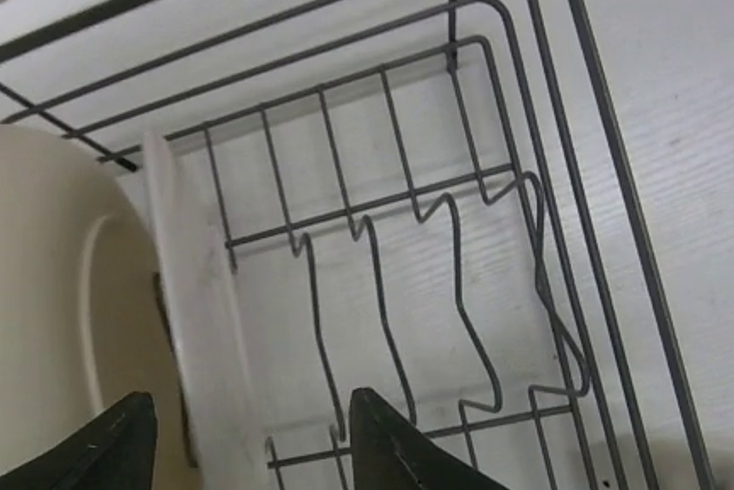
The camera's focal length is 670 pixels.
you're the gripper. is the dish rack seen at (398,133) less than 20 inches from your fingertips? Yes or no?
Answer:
Yes
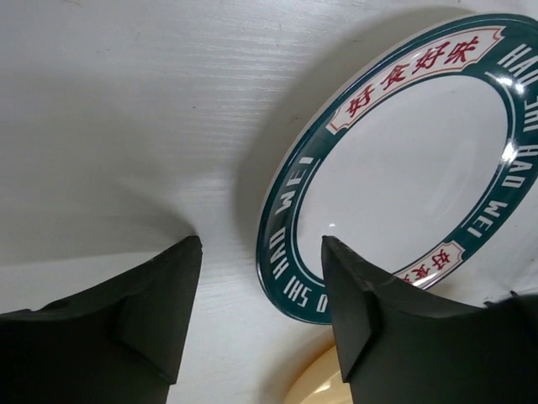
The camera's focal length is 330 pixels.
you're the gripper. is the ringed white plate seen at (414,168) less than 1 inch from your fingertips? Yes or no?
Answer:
No
